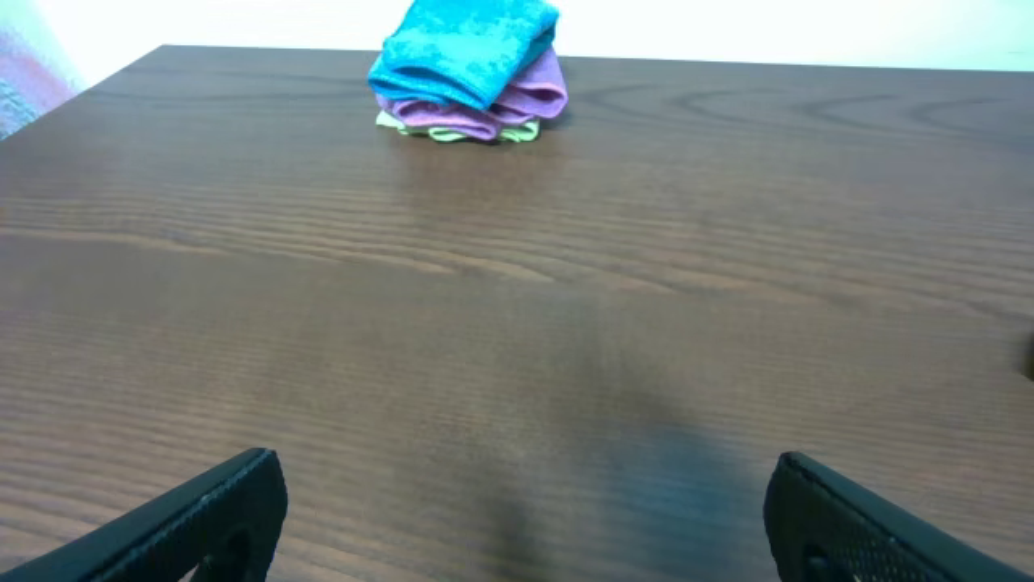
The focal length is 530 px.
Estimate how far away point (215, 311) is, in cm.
31.3
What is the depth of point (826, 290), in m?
0.311
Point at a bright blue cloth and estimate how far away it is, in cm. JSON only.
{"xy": [464, 42], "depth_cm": 39.0}
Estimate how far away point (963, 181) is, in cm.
38.3
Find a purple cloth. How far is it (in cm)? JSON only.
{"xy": [533, 97], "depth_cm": 42.5}
